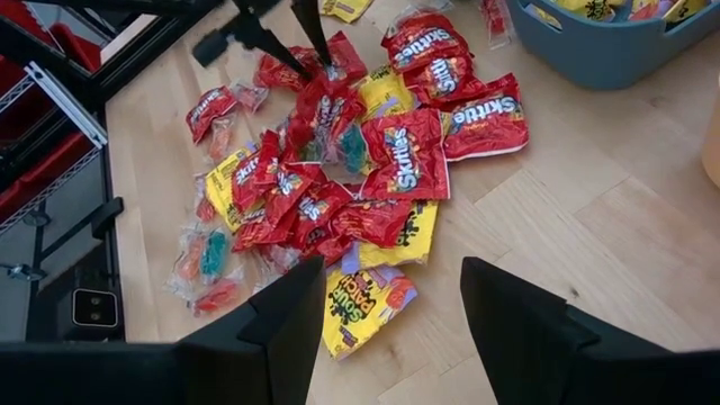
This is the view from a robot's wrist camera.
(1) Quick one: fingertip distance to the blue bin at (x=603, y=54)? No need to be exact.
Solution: About 0.23 metres from the blue bin at (x=603, y=54).
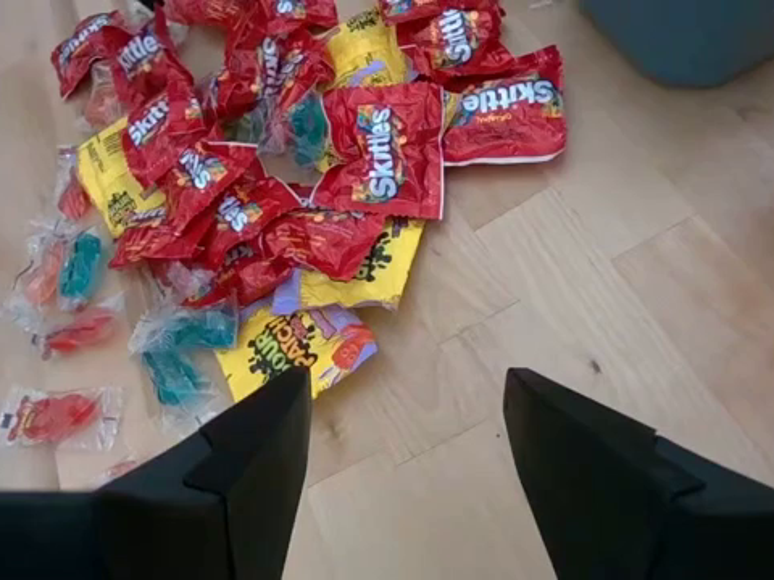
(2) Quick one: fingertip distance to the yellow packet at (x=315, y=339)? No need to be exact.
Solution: About 0.17 metres from the yellow packet at (x=315, y=339).
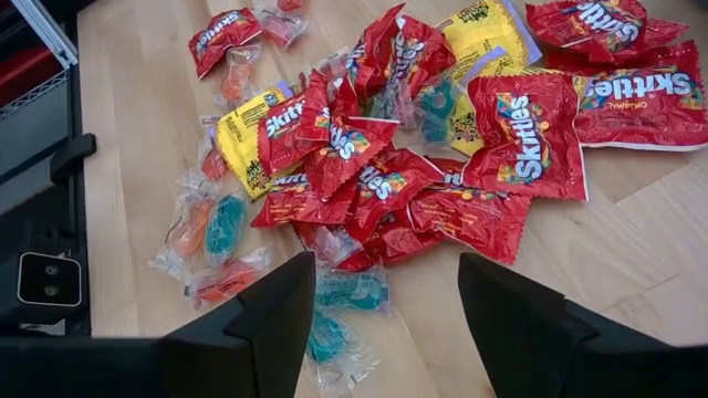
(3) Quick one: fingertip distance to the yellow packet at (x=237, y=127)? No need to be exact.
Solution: About 0.23 metres from the yellow packet at (x=237, y=127).
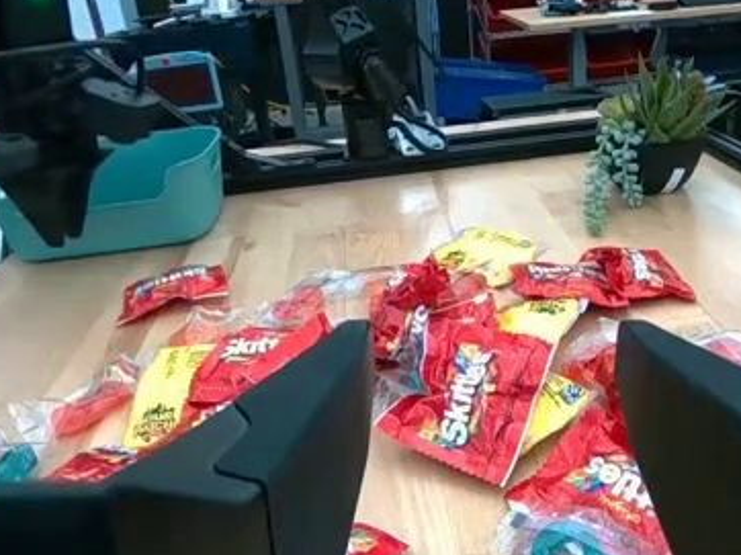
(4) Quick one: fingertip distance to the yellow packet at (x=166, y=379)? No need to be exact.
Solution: About 0.33 metres from the yellow packet at (x=166, y=379).
